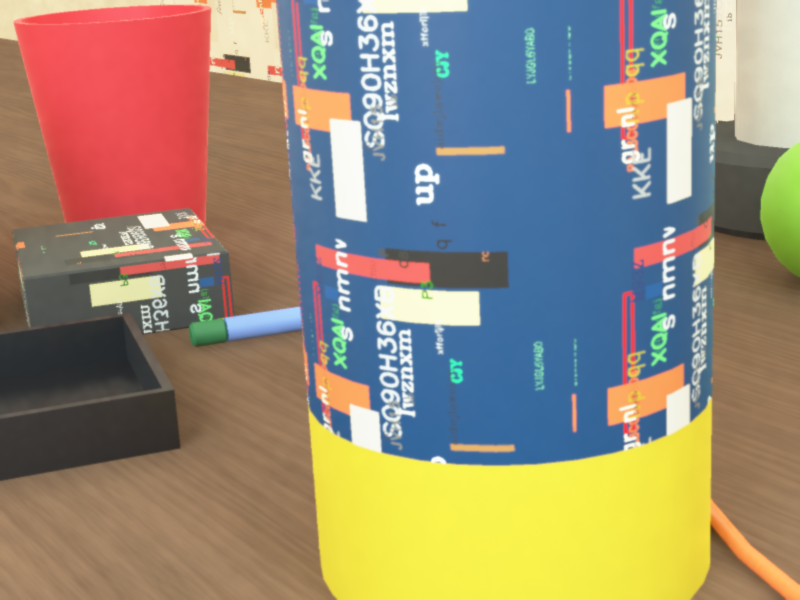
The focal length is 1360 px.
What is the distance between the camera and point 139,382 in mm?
425

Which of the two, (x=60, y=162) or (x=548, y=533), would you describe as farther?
(x=60, y=162)

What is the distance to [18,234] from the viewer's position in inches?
20.71

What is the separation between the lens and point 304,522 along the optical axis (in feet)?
1.086

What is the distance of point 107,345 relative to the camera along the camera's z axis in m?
0.445

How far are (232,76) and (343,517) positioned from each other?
93.0 centimetres

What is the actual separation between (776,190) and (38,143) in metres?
0.557

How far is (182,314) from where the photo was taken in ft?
1.589

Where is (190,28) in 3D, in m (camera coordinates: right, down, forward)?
(-0.086, -0.111, 0.558)

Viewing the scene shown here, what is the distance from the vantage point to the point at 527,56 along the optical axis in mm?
236

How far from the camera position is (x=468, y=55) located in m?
0.237

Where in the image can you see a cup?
(122,106)

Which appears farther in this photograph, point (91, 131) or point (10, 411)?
point (91, 131)

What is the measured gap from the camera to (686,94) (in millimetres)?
253

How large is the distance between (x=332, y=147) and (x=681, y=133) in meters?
0.065

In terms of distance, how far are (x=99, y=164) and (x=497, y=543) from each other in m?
0.345

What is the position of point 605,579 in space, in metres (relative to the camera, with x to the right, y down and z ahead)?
(0.040, 0.055, 0.268)
